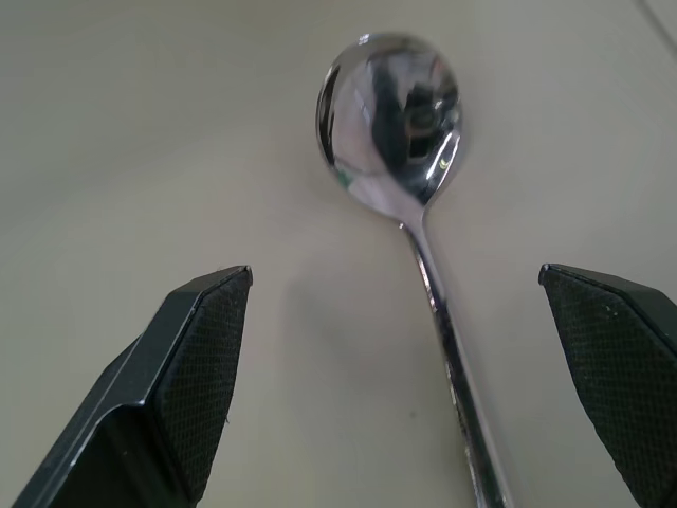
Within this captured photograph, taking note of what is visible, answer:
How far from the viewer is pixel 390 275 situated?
120mm

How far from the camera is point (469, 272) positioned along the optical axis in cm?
12.0

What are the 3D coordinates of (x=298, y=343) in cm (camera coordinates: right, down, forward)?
(-0.9, 2.4, 11.3)

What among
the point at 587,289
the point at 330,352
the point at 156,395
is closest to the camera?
the point at 156,395

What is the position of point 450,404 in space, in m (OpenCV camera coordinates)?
(0.030, 0.039, 0.107)

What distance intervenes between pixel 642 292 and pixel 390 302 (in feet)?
0.20

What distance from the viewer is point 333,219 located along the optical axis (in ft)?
0.41

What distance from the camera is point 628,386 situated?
0.07m

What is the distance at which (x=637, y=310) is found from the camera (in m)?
0.07

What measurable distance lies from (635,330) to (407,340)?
0.06 m

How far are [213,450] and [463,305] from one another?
2.95 inches

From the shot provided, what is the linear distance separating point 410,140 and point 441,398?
0.230 feet

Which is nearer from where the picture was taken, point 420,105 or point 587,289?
point 587,289

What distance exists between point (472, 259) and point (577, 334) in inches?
1.56

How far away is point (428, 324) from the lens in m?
0.12

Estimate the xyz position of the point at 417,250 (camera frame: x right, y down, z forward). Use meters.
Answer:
(0.025, -0.001, 0.122)

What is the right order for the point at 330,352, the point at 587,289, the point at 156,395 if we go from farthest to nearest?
the point at 330,352
the point at 587,289
the point at 156,395

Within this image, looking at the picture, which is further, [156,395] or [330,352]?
[330,352]

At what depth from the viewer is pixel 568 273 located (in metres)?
0.09

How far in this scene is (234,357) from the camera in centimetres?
8.9

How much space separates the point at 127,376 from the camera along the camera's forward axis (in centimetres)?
5.9

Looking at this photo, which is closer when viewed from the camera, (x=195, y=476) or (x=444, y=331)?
(x=195, y=476)
